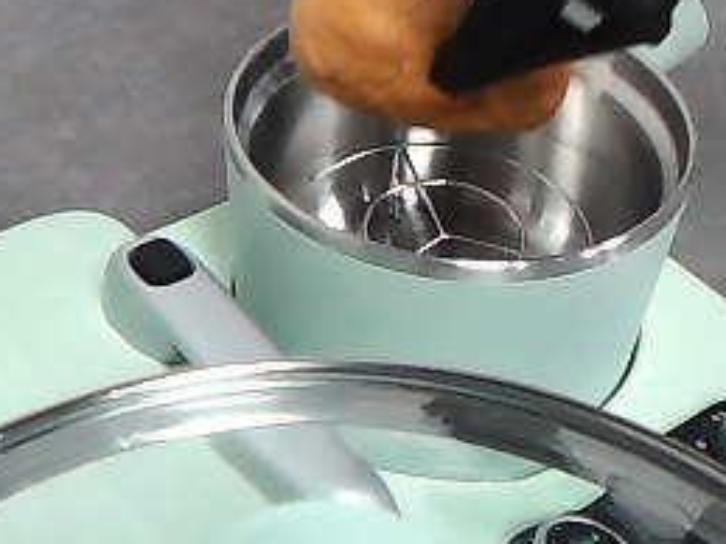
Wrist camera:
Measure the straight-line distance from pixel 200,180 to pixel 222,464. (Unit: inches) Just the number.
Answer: 10.7
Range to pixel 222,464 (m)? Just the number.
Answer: 0.370
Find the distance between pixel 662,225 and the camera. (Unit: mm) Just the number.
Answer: 396
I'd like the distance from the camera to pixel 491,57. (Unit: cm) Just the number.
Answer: 38.3
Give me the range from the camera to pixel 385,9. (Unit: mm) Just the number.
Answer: 391
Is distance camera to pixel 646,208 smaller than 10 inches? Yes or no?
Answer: No.
